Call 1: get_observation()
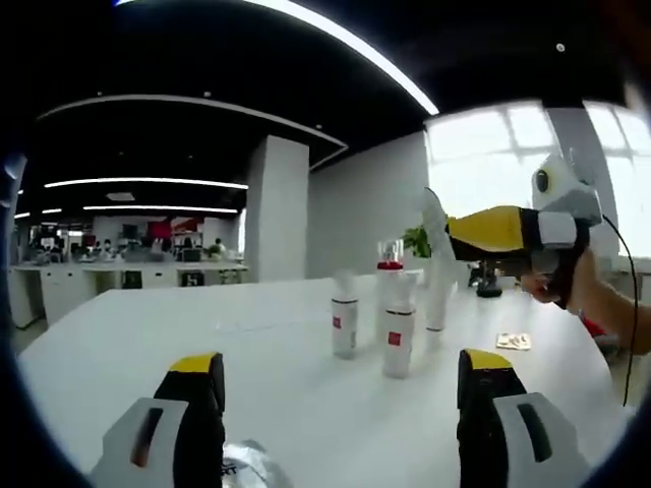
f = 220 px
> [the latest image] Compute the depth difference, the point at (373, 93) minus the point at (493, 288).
By about 131.7 centimeters.
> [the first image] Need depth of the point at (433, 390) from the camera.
That's 18.5 centimeters.
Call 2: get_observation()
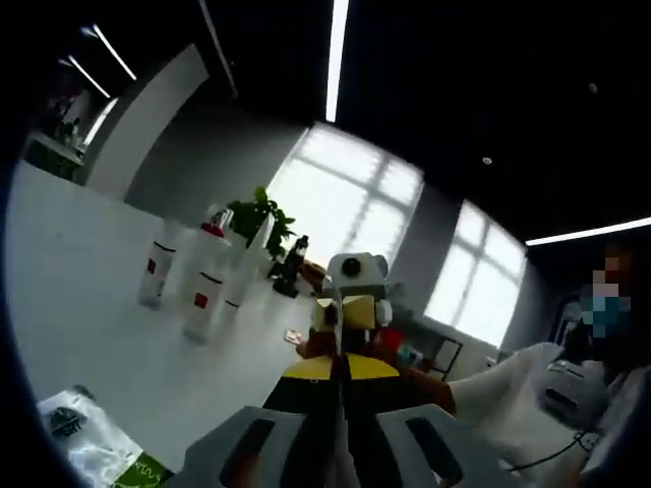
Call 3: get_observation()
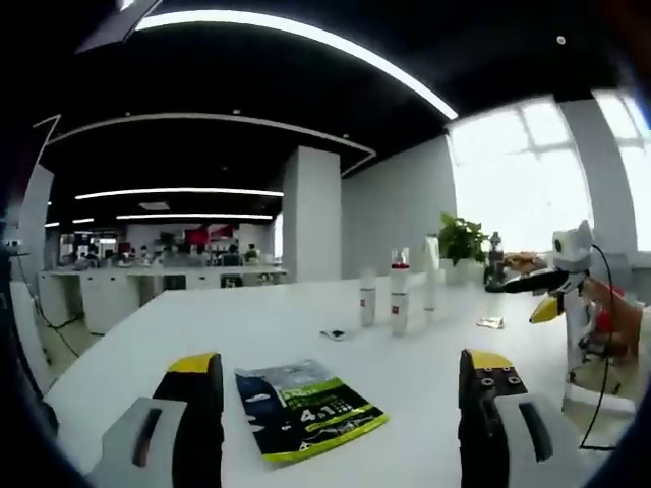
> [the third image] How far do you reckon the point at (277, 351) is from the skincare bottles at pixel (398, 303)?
Approximately 23.0 centimeters.
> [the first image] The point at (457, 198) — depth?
Around 201.6 centimeters.
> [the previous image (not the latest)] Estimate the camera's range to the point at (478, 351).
225.0 centimeters.
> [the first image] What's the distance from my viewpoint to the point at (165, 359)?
Maybe 20.6 centimeters.
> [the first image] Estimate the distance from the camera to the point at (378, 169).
282.9 centimeters from the camera.
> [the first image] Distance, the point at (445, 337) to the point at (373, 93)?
Approximately 258.9 centimeters.
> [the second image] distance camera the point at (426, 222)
Around 245.6 centimeters.
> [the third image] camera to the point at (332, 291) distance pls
Around 95.3 centimeters.
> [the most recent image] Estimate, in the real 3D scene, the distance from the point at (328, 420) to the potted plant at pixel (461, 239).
Looks like 102.3 centimeters.
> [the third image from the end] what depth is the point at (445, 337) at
The point at (445, 337) sits about 33.0 centimeters away.
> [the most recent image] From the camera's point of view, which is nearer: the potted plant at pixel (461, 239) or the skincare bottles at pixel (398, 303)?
The skincare bottles are nearer the lens.
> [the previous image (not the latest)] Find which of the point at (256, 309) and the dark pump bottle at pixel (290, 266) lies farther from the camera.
The dark pump bottle at pixel (290, 266), by depth.
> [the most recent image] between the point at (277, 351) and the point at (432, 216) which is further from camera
I'd go with the point at (432, 216).
